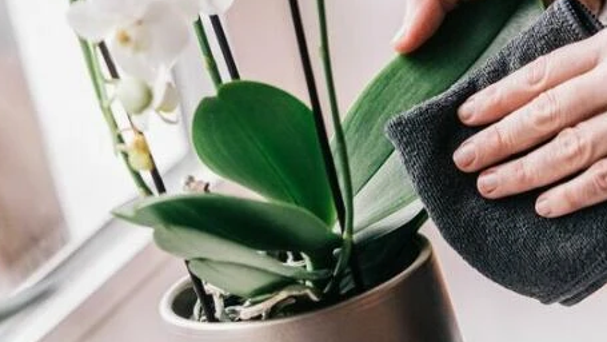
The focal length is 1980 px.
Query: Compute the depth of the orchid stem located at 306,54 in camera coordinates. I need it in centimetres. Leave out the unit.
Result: 109.0
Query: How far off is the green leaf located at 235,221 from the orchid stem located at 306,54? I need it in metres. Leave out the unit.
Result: 0.099
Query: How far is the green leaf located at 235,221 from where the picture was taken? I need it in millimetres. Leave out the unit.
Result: 1082
